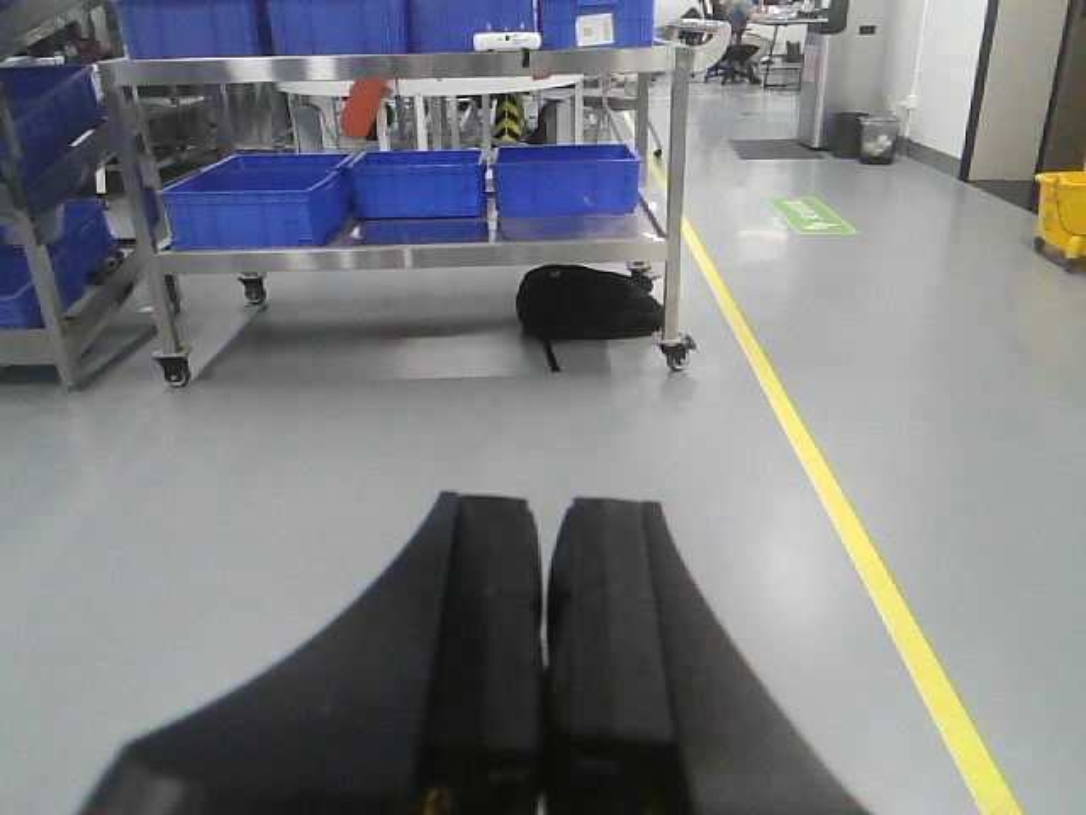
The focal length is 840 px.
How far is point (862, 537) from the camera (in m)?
1.68
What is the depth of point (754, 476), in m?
1.88
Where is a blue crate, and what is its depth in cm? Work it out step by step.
Pixel: (570, 179)
Edge pixels: (496, 182), (638, 179)
Apparent size = √((638 − 496)² + (182 − 179)²) = 142 px
Real size ≈ 43.4 cm
Distance from the camera = focal length × real size / apparent size = 840 × 43.4 / 142 = 256.7 cm
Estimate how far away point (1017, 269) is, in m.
3.22
